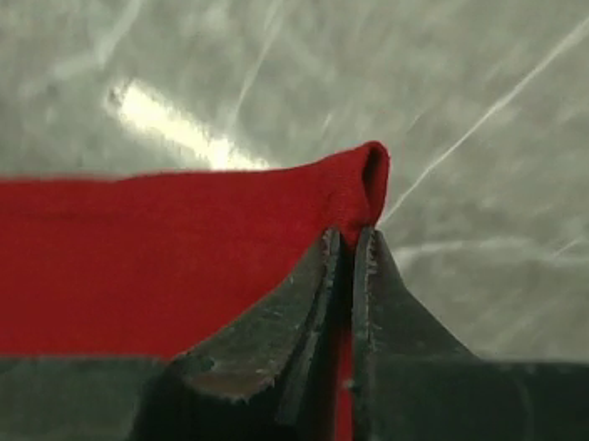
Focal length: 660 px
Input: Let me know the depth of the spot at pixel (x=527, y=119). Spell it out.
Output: Four hundred thirty-four millimetres
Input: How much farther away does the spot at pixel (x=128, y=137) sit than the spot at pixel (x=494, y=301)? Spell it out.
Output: Seventy-one millimetres
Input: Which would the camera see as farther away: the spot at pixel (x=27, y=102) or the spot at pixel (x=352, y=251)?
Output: The spot at pixel (x=27, y=102)
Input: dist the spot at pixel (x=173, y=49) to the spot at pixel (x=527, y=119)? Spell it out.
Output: Two hundred sixty-four millimetres
